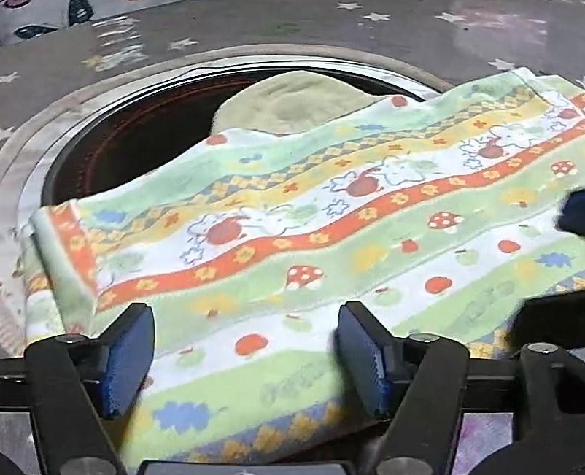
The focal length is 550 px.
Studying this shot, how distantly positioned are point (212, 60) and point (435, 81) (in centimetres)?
17.0

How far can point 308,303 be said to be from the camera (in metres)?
0.18

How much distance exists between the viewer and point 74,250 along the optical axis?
209 mm

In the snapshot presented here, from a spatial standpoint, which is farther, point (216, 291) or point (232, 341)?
point (216, 291)

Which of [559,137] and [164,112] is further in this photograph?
[164,112]

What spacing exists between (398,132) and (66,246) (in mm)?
173

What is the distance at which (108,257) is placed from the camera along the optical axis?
0.21 m

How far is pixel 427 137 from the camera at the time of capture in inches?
10.72

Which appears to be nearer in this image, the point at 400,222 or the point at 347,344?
the point at 347,344

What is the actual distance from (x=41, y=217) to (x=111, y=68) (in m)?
0.22

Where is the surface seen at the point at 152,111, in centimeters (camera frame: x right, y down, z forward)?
(-9.3, -8.4, 34.7)

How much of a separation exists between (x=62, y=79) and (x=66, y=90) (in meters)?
0.03

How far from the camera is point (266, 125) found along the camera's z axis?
302 millimetres

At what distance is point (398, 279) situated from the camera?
0.617 feet

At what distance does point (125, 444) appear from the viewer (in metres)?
0.14

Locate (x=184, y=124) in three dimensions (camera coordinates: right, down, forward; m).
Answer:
(-0.067, -0.070, 0.330)

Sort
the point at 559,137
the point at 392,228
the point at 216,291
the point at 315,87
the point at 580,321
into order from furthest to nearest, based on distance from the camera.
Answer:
the point at 315,87
the point at 559,137
the point at 392,228
the point at 216,291
the point at 580,321

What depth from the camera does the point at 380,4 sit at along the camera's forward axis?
19.61 inches

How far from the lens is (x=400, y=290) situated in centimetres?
18.4

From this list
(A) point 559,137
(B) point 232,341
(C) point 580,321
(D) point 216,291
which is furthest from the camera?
(A) point 559,137

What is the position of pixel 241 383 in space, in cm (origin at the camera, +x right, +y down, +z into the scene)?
(-1.4, 4.1, 14.9)

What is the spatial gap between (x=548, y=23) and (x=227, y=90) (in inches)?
12.70

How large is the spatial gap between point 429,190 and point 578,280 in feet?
0.25
